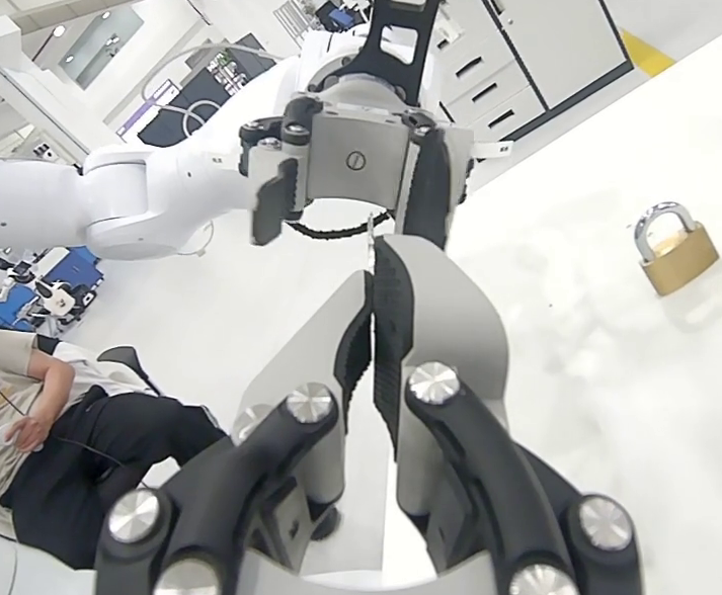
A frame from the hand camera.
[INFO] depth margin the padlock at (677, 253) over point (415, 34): 2 inches
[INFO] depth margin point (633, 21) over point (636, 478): 70 inches
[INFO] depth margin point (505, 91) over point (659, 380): 60 inches
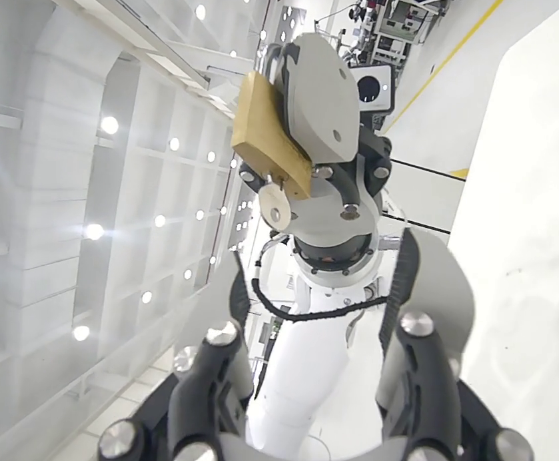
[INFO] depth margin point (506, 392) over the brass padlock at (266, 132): 8 inches
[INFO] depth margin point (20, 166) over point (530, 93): 105 inches
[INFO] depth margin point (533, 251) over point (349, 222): 5 inches
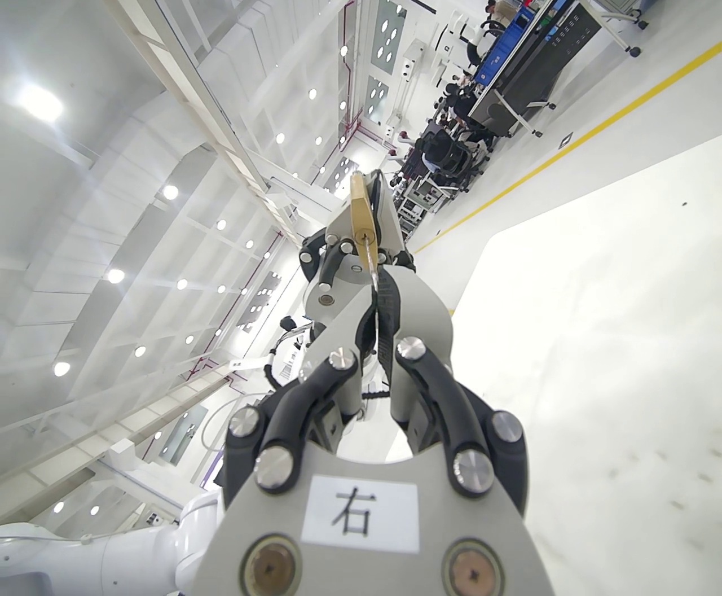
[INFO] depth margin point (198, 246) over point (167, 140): 54 inches
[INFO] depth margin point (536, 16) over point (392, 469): 63 inches
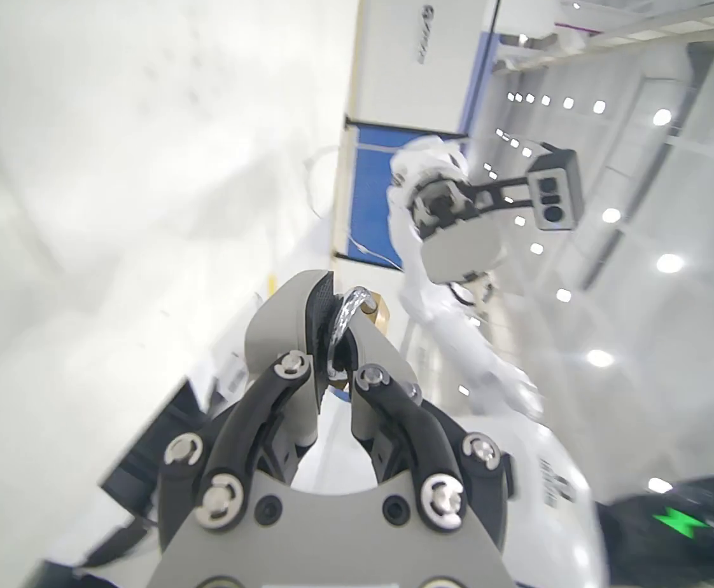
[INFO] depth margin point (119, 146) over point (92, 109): 1 inch
